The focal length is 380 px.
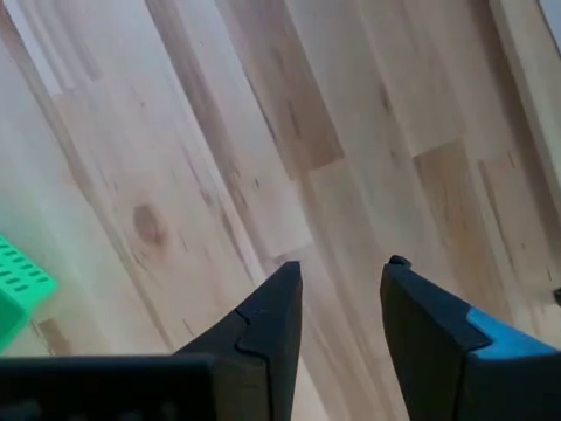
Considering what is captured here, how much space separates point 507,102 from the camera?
261 mm

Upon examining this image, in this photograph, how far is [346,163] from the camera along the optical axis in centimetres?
27.2

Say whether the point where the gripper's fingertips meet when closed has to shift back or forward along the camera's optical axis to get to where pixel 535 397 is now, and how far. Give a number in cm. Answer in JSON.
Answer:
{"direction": "back", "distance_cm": 6.6}

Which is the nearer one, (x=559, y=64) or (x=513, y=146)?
(x=559, y=64)

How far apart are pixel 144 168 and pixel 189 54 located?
0.282 ft

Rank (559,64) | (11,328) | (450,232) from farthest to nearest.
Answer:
(450,232) → (11,328) → (559,64)

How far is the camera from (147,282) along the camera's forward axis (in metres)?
0.290

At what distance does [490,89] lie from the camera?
0.852 ft

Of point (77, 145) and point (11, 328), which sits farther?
point (77, 145)

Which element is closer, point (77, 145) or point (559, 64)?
point (559, 64)

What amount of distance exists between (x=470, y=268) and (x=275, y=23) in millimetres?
228

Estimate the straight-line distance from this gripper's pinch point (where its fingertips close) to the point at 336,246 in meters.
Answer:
0.174

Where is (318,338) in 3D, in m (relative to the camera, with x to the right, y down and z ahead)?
(0.030, 0.099, 0.291)

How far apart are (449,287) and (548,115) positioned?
13.7 cm

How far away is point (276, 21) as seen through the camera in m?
0.260

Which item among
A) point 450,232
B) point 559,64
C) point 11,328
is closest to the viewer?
point 559,64

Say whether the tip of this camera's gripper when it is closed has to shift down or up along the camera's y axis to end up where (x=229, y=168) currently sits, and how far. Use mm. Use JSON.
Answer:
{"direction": "up", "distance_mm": 49}

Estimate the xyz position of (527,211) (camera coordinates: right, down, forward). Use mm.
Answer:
(186, 0, 271)

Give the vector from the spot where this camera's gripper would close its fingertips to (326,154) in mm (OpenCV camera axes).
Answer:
(15, -59, 163)

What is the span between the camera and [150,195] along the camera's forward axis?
0.280 m

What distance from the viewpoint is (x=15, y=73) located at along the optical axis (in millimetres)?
272

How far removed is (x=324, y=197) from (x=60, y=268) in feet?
0.663

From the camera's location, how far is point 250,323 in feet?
0.226

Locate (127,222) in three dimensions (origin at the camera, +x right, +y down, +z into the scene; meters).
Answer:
(-0.110, 0.009, 0.284)

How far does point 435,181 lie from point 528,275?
0.348ft

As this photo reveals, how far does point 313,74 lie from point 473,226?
0.162 metres

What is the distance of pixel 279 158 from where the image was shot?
0.273 m
